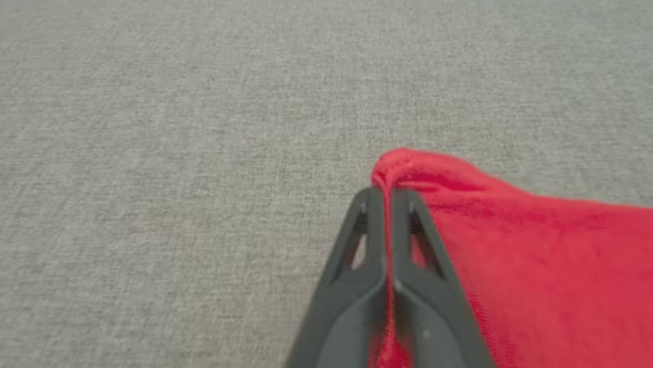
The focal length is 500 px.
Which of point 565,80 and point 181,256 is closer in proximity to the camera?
point 181,256

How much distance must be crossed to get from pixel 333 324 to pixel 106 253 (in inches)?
3.99

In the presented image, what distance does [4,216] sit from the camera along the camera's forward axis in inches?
6.53

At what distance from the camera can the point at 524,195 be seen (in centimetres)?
14.1

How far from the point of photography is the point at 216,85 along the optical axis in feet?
0.669

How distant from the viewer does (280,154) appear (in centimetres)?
17.2

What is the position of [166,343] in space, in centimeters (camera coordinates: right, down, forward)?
(-3.9, 3.9, 13.0)

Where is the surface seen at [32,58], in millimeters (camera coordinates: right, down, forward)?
(-129, -55, 234)

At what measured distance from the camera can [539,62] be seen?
0.196 m

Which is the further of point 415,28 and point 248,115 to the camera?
point 415,28

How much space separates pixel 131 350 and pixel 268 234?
0.044 m

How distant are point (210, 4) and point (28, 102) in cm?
9.8

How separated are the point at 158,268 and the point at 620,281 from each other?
12.3 centimetres

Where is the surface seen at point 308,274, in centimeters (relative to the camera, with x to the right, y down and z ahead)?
(-0.5, 2.5, 13.8)

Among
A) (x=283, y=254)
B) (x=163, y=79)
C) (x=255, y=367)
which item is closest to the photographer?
(x=255, y=367)

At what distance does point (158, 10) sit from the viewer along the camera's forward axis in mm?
259

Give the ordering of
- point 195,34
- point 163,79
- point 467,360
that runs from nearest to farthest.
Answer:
1. point 467,360
2. point 163,79
3. point 195,34

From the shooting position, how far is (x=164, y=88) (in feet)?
0.676

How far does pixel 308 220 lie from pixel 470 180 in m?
0.050

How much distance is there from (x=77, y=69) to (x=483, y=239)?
7.25 inches

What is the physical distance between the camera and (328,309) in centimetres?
7.4

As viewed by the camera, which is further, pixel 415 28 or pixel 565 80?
pixel 415 28

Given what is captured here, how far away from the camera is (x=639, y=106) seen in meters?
0.170
